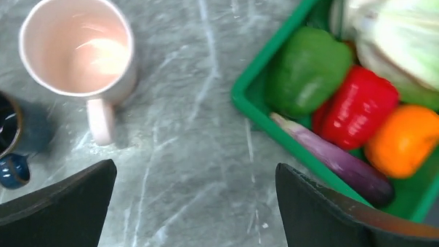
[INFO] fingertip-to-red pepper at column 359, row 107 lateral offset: 16.4 cm to the right
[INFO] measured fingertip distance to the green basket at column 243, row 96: 14.5 cm
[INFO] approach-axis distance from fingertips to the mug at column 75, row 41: 17.8 cm
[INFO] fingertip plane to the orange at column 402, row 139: 10.6 cm
